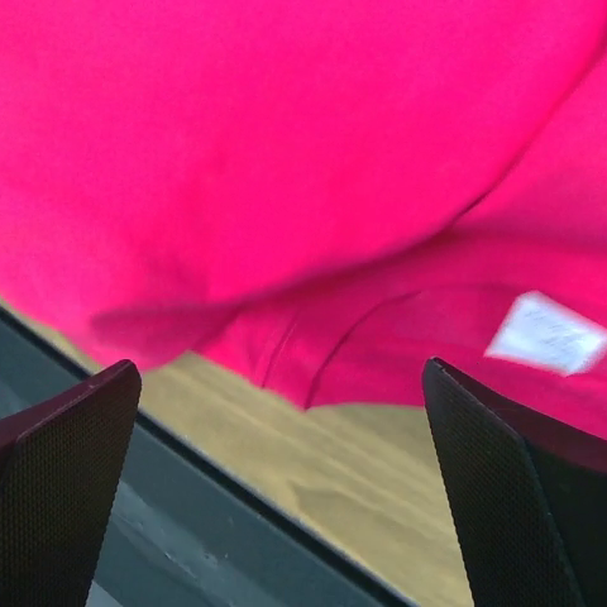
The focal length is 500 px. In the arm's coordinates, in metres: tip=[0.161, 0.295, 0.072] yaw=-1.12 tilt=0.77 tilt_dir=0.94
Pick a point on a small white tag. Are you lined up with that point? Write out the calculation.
Small white tag: pixel (543, 334)
Where the gripper would land if lowered straight down: (341, 328)
Error right in the image ≈ 0.073 m
Error up in the image ≈ 0.006 m
Image right, in the arm's axes = (cos(yaw), sin(yaw)) = (cos(-1.12), sin(-1.12)) = (0.436, -0.900)
Image up, in the arm's axes = (-sin(yaw), cos(yaw)) = (0.900, 0.436)
Move = error right * image right + error up * image up = 0.073 * (0.436, -0.900) + 0.006 * (0.900, 0.436) = (0.037, -0.063) m
Target = tip + move = (0.161, 0.295) + (0.037, -0.063) = (0.198, 0.232) m
Length of the move = sqrt(0.037^2 + (-0.063)^2) = 0.073 m
Lined up (within 0.02 m)? 0.073 >= 0.02, so no
